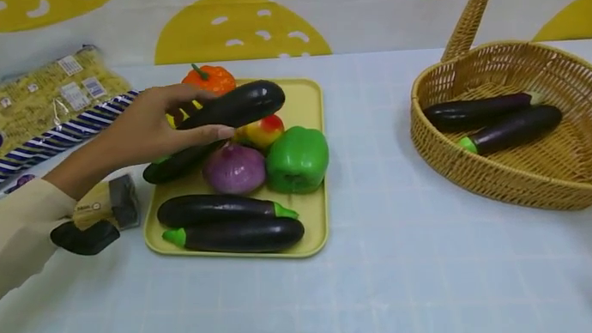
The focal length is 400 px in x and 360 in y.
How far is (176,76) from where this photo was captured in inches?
25.41

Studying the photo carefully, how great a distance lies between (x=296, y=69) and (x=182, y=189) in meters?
0.293

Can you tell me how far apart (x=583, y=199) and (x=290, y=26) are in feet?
1.506

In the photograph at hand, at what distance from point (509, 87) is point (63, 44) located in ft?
2.329

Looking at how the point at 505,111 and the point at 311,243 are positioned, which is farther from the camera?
the point at 505,111

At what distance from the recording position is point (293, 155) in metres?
0.467

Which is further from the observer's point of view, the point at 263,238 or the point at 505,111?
the point at 505,111

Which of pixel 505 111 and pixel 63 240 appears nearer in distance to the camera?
pixel 63 240

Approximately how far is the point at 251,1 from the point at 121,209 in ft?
1.232

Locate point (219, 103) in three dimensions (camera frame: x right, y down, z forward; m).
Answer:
(-0.077, -0.070, 0.386)

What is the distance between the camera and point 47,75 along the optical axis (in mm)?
568

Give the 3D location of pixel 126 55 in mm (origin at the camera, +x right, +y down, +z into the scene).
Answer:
(-290, -210, 647)

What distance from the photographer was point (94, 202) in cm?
47.1

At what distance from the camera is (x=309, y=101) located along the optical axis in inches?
23.16

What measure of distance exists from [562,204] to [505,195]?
63 millimetres

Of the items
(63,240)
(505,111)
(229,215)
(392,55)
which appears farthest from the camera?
(392,55)

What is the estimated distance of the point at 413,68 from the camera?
65.5cm

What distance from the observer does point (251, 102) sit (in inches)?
15.33

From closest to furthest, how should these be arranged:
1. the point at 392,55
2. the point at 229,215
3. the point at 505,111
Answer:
the point at 229,215 < the point at 505,111 < the point at 392,55

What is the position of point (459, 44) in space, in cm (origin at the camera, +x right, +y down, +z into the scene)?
(21.1, -17.7, 51.9)

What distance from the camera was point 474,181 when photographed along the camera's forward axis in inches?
19.51

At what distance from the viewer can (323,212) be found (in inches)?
19.52

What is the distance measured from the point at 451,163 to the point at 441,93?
14.2 centimetres
